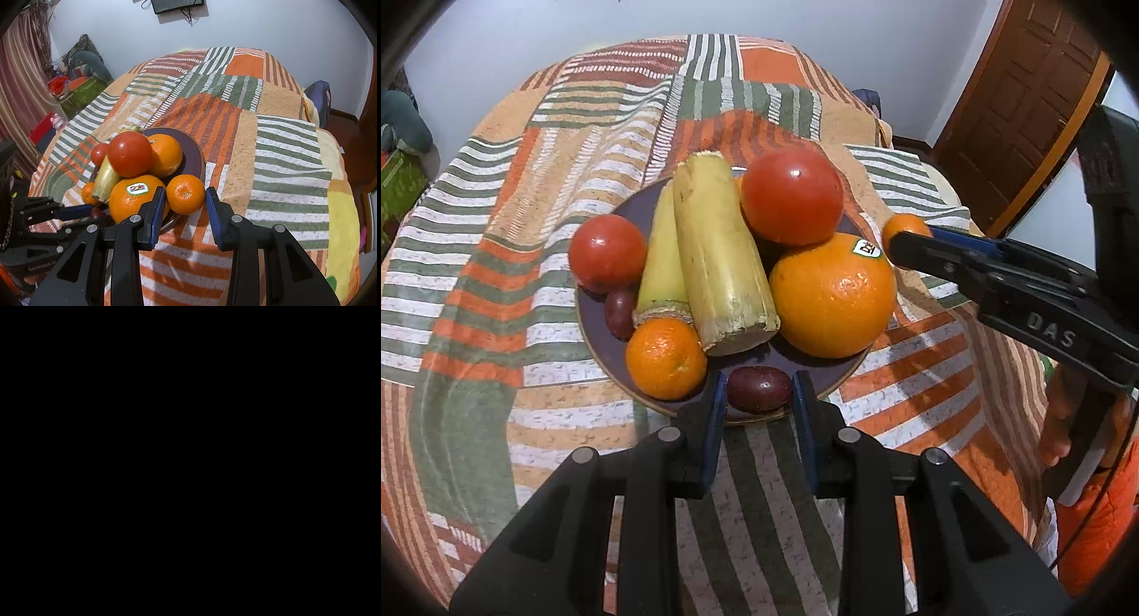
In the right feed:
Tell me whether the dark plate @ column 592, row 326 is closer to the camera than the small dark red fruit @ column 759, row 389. No
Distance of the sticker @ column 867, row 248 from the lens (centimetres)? 12.9
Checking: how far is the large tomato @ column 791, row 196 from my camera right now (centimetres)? 11.5
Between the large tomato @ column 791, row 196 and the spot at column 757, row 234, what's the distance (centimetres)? 3.0
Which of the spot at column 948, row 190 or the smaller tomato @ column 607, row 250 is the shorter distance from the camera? smaller tomato @ column 607, row 250
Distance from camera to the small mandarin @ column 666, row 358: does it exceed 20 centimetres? No
